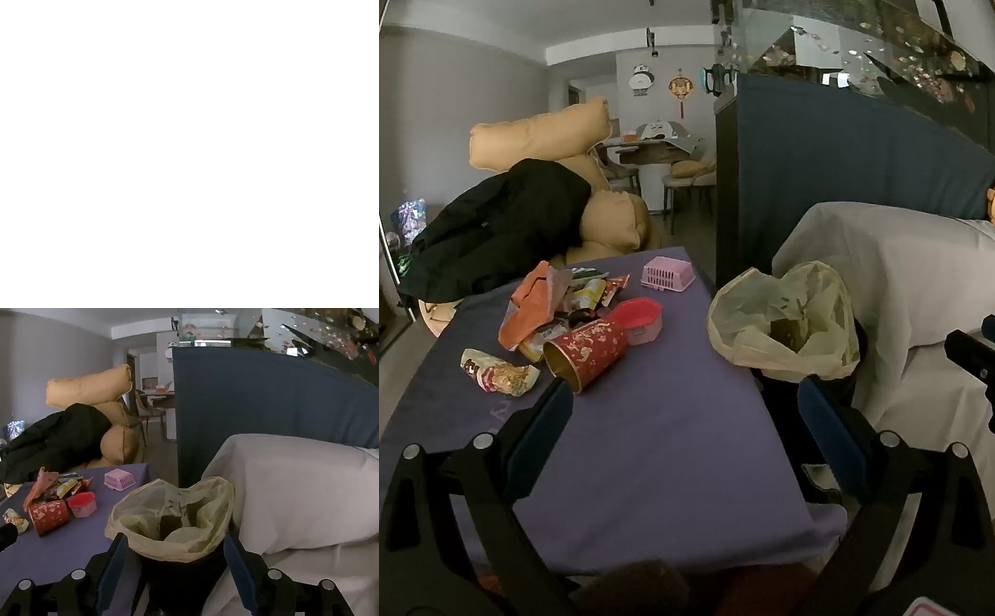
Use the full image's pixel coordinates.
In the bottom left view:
How far is the pale yellow liner bag at column 172, row 515 away from the pink basket at column 118, row 478? Reply in plain English.
roughly 18.4 cm

Work out how far the crumpled wrapper at column 16, row 520 is from the camera's viewpoint. Reply in plain English.
29.9 cm.

Give the depth of the pink basket at column 118, row 478 relative to the camera. Reply in plain English.
Close to 47.4 cm.

